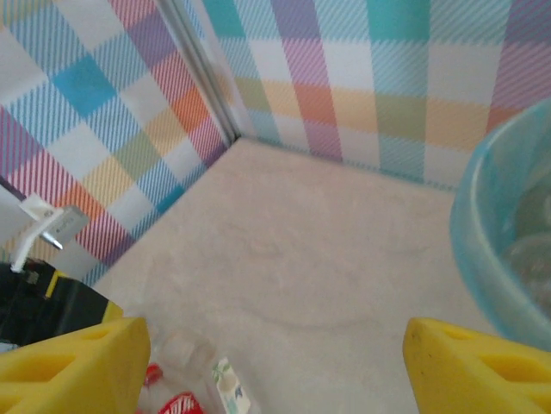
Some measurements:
(1) What is the distance between the bin liner near (x=492, y=233) and the spot at pixel (x=160, y=170), measured point to point?
Solution: Roughly 28.9 inches
(2) Say whether the bin liner near (x=492, y=233) sits closer to the lens than the spot at pixel (x=326, y=24) does.
Solution: Yes
(3) When you look at this picture and think about how far things are from the camera, which would you say is nearer, the spot at pixel (x=160, y=170) or the spot at pixel (x=517, y=33)?
Solution: The spot at pixel (x=517, y=33)
(4) What distance separates the spot at pixel (x=517, y=33) from the spot at pixel (x=195, y=219)?
Solution: Roughly 24.3 inches
(5) How far from the camera would you say the spot at pixel (x=195, y=219) is?
Solution: Roughly 29.2 inches
